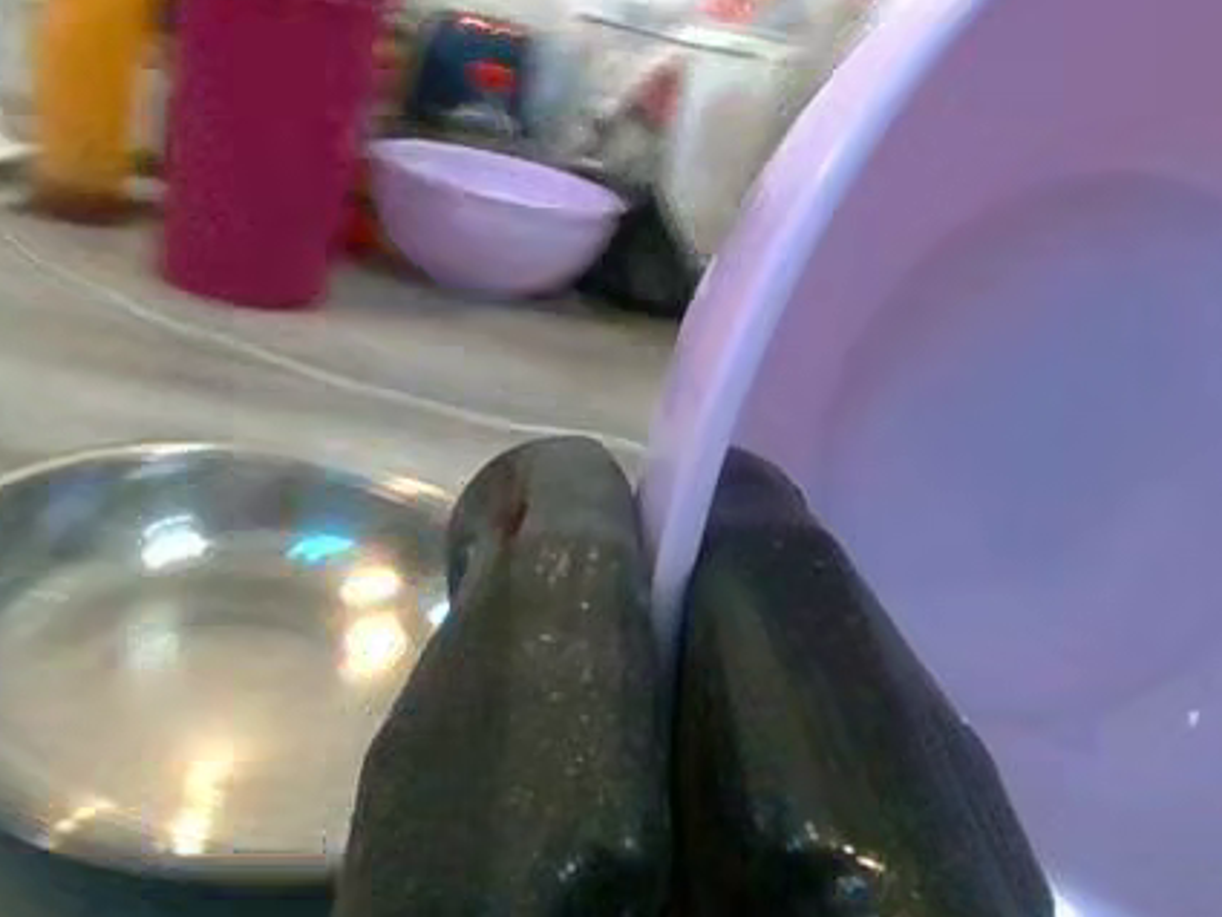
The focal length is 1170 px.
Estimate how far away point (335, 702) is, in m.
0.279
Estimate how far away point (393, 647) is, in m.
0.300
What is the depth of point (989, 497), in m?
0.131
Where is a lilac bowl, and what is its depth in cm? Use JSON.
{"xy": [531, 220], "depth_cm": 62.3}
